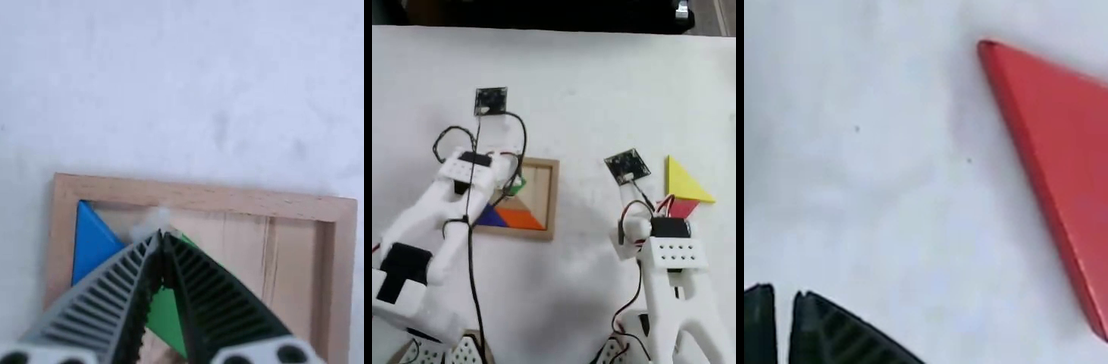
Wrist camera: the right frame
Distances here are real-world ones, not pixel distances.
Distance from the point at <890, 353> to the point at <848, 106>?
About 5.9 centimetres.
Checking: how far is the point at <848, 106> from my camera right now?
About 15.0 centimetres.
What's the camera's distance to the point at <1070, 150>?
About 15.7 centimetres.
I want to know how far the point at <751, 248> is from the camera.
About 15.0 centimetres.
the depth at the point at <890, 353>?
About 11.0 centimetres.
Could you check if the point at <885, 214> is closer to the camera than 9 centimetres?
No.
What's the depth to the point at <1020, 256>?
About 16.5 centimetres.
What is the distance between the camera and the point at <988, 225>?
About 16.2 centimetres.
